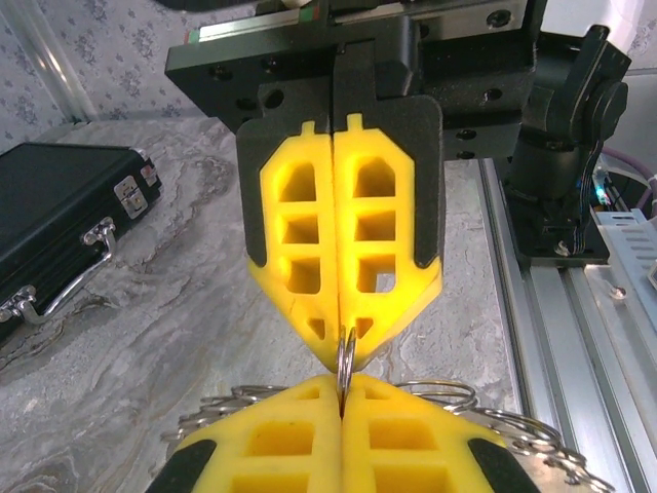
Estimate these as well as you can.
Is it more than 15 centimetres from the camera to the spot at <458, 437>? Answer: No
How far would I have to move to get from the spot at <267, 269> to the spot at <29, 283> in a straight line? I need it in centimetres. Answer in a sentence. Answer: distance from the spot at <267, 269> to the spot at <29, 283> is roughly 33.5 centimetres
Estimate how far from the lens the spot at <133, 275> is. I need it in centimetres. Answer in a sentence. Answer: Looking through the camera, the spot at <133, 275> is about 38.6 centimetres away.
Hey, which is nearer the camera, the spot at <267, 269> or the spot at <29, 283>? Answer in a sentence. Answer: Checking the spot at <267, 269> against the spot at <29, 283>, the one with less depth is the spot at <267, 269>.
